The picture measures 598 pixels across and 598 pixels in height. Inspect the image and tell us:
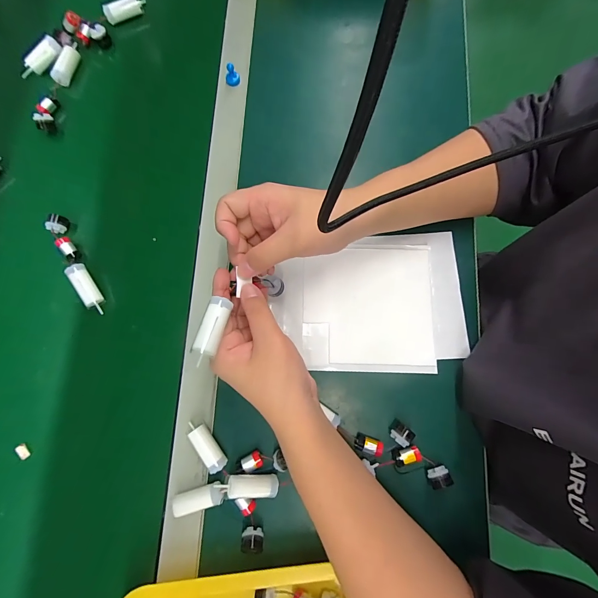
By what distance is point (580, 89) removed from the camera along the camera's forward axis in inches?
11.04

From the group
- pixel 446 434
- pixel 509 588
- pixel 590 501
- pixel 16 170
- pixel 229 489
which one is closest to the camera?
pixel 590 501

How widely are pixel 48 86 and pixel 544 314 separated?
67.4 cm

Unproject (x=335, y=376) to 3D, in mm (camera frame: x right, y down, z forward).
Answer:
(41, 88, 353)

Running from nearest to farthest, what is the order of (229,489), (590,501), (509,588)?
(590,501)
(509,588)
(229,489)

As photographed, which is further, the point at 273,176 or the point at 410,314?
the point at 273,176

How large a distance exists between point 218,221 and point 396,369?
245mm

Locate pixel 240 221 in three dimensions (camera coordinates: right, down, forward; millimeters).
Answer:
(-56, -74, 300)

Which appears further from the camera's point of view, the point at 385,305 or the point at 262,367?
the point at 385,305

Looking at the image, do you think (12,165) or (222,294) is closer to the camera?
(222,294)

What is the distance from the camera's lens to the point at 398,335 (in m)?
0.36

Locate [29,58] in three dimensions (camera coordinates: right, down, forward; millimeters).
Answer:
(-366, -327, 428)

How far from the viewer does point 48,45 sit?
1.408 feet

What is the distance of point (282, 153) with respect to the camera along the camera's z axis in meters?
0.43

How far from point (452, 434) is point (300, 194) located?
0.973 feet

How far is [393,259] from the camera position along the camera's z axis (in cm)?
37.7

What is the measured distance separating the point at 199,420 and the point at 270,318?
0.16 m

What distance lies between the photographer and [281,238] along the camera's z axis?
0.28 meters

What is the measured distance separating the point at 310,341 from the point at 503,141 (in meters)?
0.28

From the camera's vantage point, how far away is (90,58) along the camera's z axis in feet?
1.50

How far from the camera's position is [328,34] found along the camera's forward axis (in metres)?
0.44

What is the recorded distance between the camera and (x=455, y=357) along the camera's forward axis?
352 millimetres

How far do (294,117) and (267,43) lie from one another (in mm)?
106
